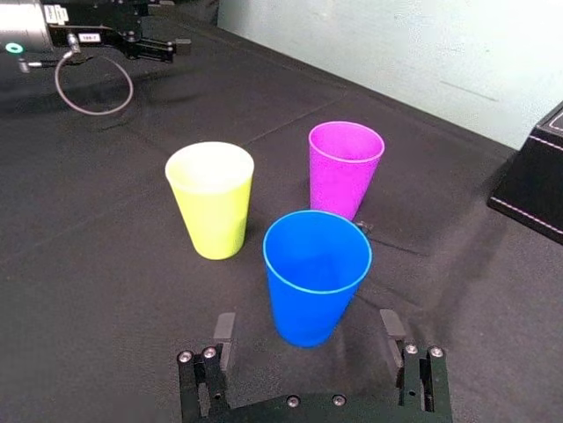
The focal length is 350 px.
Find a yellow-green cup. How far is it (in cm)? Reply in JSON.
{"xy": [208, 174], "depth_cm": 28.2}
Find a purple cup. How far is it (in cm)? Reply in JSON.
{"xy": [347, 150], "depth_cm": 33.0}
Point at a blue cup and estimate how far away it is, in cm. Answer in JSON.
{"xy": [318, 253], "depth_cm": 24.7}
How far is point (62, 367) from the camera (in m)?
0.222
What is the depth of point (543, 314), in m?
0.275
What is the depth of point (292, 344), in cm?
24.4
